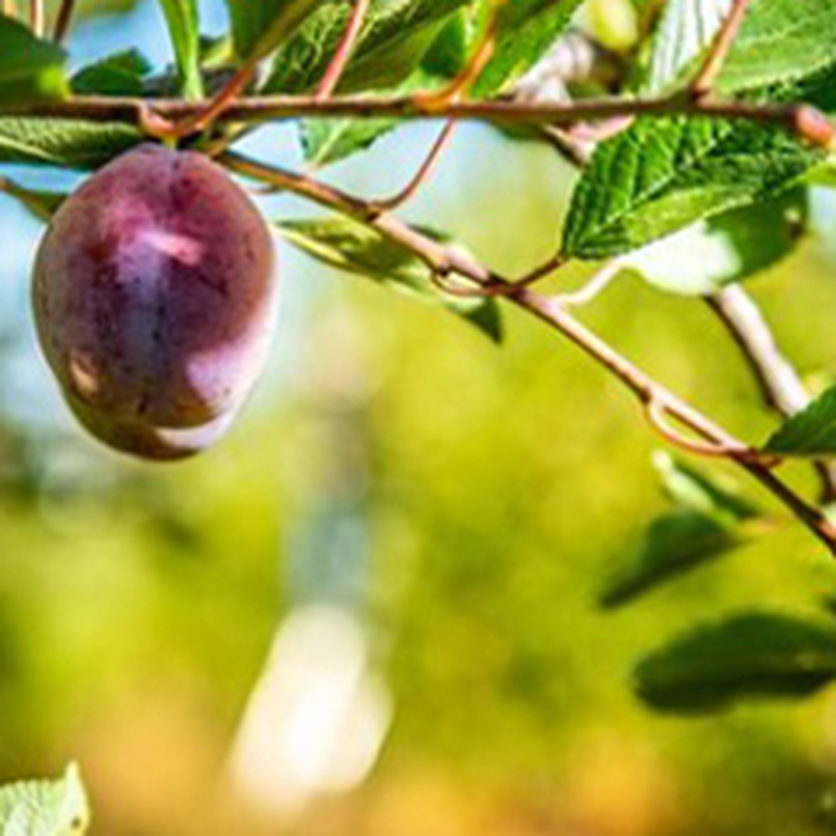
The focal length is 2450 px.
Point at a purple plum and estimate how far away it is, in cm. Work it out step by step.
Pixel: (155, 302)
Edges: (152, 456), (162, 148)
Size in the image = √((162 - 152)² + (456 - 148)²) = 308 px
Actual size ≈ 4.7 cm
Depth = focal length × actual size / size in the image = 2450 × 4.7 / 308 = 37.4 cm
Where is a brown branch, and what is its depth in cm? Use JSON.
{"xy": [627, 379], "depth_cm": 39.8}
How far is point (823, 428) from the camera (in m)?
0.390
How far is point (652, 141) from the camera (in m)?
0.376
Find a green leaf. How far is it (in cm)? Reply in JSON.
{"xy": [715, 159], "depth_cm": 37.6}
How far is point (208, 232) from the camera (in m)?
0.374
